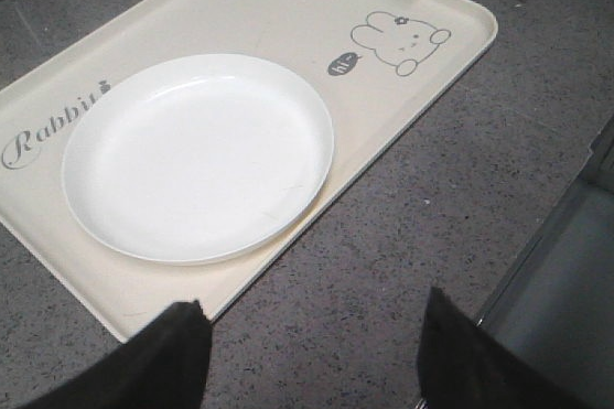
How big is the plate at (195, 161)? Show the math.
Actual size ~ 18.2 cm
Opposite edges: (63, 159), (331, 159)
Size in pixels = 331 - 63 = 268 px
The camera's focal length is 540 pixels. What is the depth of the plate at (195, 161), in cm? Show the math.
Distance from the camera = focal length * actual size / size in pixels = 540 * 18.2 / 268 = 36.7 cm
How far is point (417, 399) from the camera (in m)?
0.289
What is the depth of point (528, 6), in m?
0.457
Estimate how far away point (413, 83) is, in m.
0.416
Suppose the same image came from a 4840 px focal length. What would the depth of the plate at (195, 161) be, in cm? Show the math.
Distance from the camera = focal length * actual size / size in pixels = 4840 * 18.2 / 268 = 328.7 cm
